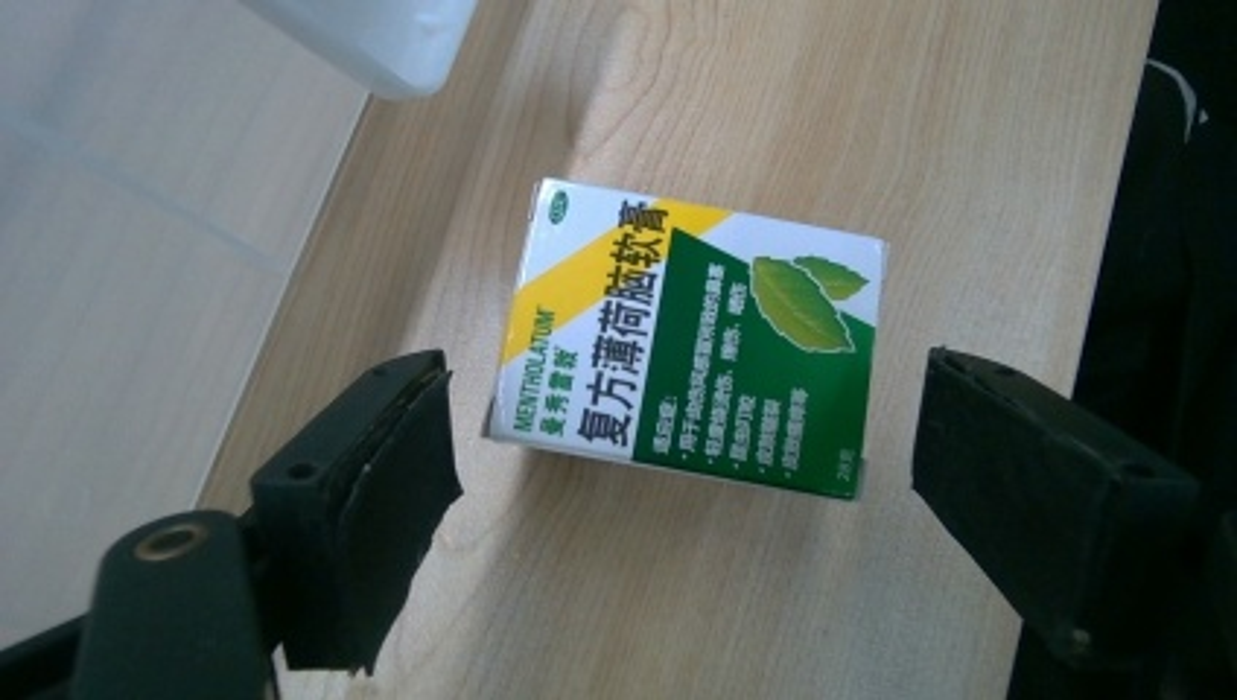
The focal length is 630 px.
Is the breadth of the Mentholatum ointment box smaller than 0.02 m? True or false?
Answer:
false
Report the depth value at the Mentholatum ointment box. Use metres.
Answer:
The camera is separated from the Mentholatum ointment box by 0.106 m.
